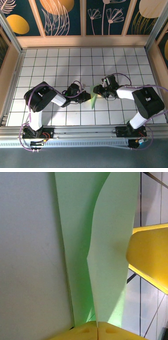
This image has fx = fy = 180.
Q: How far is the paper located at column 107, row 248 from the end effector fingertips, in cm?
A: 4.6
